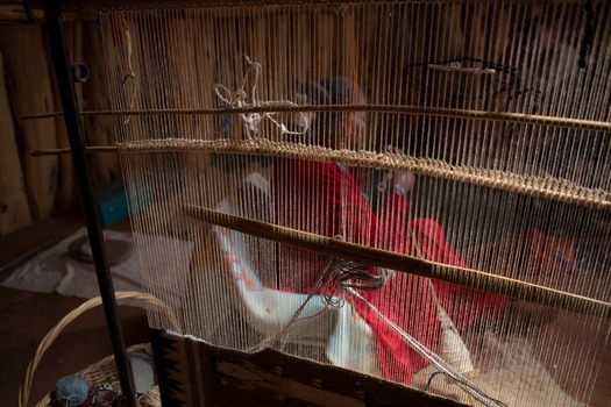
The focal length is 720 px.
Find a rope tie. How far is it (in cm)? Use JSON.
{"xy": [253, 101], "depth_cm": 138.6}
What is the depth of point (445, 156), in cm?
127.6
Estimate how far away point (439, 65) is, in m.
1.213
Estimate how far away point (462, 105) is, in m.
1.247
